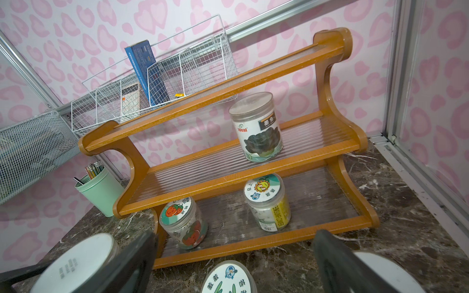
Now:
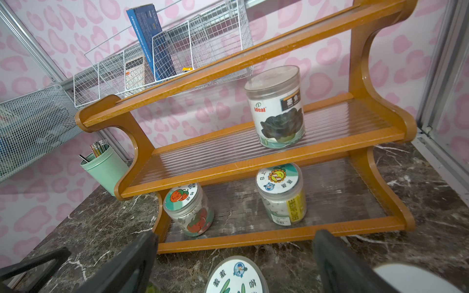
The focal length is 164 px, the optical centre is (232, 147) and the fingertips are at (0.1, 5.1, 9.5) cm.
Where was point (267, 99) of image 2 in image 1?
[248, 121]
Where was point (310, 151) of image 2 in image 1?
[286, 163]
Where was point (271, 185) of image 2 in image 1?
[257, 195]
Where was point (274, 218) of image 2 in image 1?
[262, 225]
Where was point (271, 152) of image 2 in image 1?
[255, 165]
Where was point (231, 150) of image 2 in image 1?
[221, 164]
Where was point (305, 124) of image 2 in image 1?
[284, 140]
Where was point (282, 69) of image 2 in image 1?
[259, 95]
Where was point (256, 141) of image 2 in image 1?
[243, 156]
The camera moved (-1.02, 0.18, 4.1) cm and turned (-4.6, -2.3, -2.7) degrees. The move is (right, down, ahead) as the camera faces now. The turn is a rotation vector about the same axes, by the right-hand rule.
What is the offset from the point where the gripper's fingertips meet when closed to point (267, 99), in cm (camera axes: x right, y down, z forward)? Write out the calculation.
In image 1: (248, 121)
Lens distortion: small, but non-square pixels can throw off triangulation
Depth ≈ 23.4 cm
Right of the camera ≈ 5.0 cm
Down from the camera ≈ -6.3 cm
From the fingertips = (right, down, depth) - fingertips = (5.0, -6.3, 23.4) - (0.1, 5.1, 9.5) = (4.9, -11.4, 13.9) cm
Would the fingertips close on that exact spot? no
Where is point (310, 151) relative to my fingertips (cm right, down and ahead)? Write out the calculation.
In image 1: (286, 163)
Lens distortion: small
Without the rotation = (286, 163) rotated by (4.6, 2.3, 2.7) degrees = (293, 153)
Parallax in x = 293 - 310 = -17 px
Pixels from centre = 293 - 232 = 61 px
Depth = (focal length * move right - pixels from centre * move ahead) / parallax = (164 * (-1.02) - 61 * 4.1) / (-17) = (-167.28 - 250.1) / (-17) = -417.38 / (-17) = 24.6 cm
Right of the camera = (x - centre x) * depth / focal length = (310 - 232) * 24.6 / 164 = 11.7 cm
Down from the camera = (y - centre y) * depth / focal length = (151 - 147) * 24.6 / 164 = 0.6 cm
From the fingertips = (right, down, depth) - fingertips = (11.7, 0.6, 24.6) - (0.1, 5.1, 9.5) = (11.6, -4.5, 15.1) cm
Would the fingertips close on that exact spot? no
